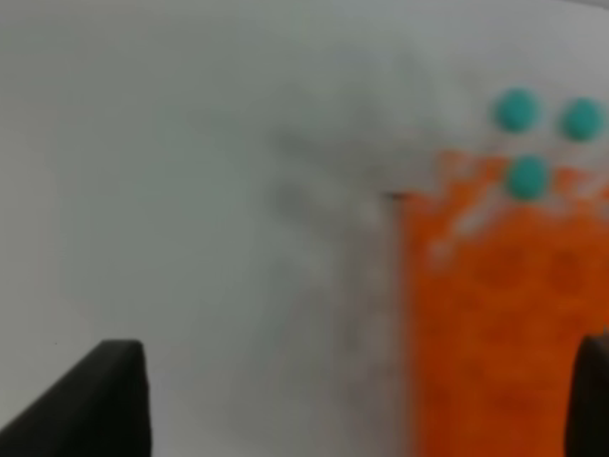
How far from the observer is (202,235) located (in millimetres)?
456

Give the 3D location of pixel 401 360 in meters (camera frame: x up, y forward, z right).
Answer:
(-0.070, 0.462, 0.052)

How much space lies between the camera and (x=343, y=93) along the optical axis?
534 mm

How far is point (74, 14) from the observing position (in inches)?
19.42

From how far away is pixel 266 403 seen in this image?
1.399 ft

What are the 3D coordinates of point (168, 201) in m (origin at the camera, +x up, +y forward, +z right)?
(0.014, 0.459, -0.072)

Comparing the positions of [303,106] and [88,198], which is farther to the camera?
[303,106]

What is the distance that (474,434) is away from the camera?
1.415 feet

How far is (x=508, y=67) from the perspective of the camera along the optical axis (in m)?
0.59

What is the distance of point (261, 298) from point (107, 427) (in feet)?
1.10

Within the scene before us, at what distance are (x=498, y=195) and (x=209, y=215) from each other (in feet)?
0.54

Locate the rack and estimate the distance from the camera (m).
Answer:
(558, 328), 0.467 m

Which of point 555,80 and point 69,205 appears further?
point 555,80

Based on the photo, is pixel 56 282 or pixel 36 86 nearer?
pixel 56 282

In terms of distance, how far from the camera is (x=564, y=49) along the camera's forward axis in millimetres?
620

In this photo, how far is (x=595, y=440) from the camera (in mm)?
121

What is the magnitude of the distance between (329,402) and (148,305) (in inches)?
4.02

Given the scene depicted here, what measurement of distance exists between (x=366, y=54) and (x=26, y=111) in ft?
0.71
